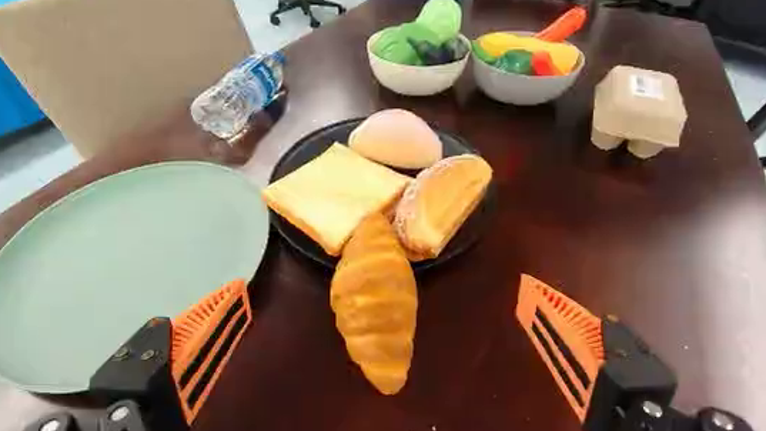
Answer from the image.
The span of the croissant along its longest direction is 13.0 centimetres.
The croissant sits 24.4 centimetres from the camera.
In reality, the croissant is 6.5 centimetres wide.
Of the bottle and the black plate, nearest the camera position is the black plate.
